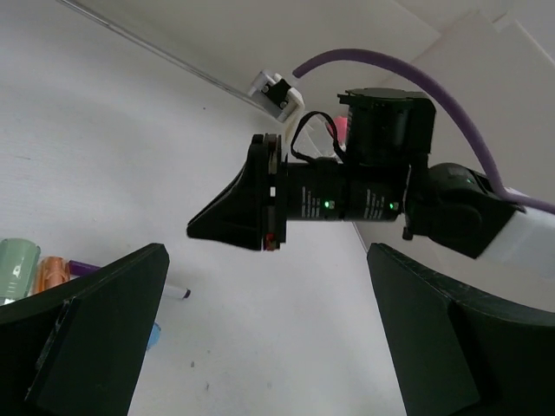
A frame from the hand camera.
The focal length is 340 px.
Seen from the camera, which is farther off, point (255, 161) or point (516, 290)?
Point (516, 290)

Seen from the camera, which is farther off, point (42, 355) or point (377, 196)?
Point (377, 196)

Seen from the camera, which is farther off, point (110, 69) or point (81, 129)?
Point (110, 69)

So how far away from us is point (386, 293) in this picture?
Around 12.8 centimeters

Quick check: how far is point (110, 69) from point (81, 129)?
Around 13.3 centimeters

